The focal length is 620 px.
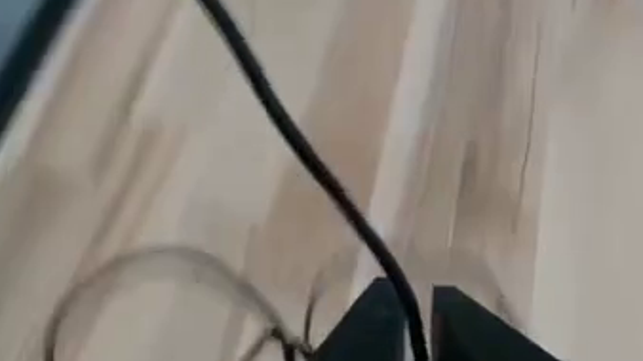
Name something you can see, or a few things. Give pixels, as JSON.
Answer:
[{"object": "cord", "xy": [282, 124]}]

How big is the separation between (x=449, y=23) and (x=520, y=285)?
0.536ft

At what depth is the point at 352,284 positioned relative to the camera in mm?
291

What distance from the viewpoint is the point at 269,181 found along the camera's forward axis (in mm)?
313

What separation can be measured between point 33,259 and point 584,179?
279 mm

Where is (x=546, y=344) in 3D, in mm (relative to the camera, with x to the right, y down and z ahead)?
(107, 78, 284)

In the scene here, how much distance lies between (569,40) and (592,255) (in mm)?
139

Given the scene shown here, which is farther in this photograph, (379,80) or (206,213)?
(379,80)

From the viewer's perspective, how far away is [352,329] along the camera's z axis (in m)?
0.08

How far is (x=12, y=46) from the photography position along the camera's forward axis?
33.8cm

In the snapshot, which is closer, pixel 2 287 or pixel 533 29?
pixel 2 287

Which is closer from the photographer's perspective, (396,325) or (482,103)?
(396,325)

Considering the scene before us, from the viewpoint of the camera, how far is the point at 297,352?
10.83 inches

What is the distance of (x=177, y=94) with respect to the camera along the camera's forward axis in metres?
0.33

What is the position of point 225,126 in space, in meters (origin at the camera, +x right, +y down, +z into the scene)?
(-0.049, -0.028, 0.325)

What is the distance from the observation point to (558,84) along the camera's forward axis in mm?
353

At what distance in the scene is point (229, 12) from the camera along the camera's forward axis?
35.8 cm

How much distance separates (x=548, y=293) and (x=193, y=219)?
17.7 centimetres
